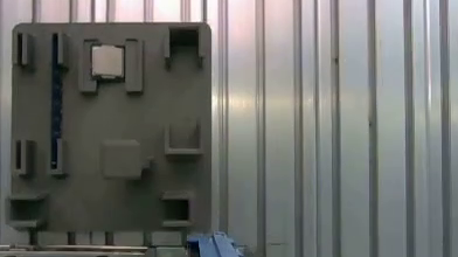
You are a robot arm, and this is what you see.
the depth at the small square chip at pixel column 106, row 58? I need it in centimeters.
47.4
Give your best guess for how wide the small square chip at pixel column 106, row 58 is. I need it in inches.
1.3
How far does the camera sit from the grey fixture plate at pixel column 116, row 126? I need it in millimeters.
481
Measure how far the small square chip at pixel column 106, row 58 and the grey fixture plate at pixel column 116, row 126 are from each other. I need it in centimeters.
7.0
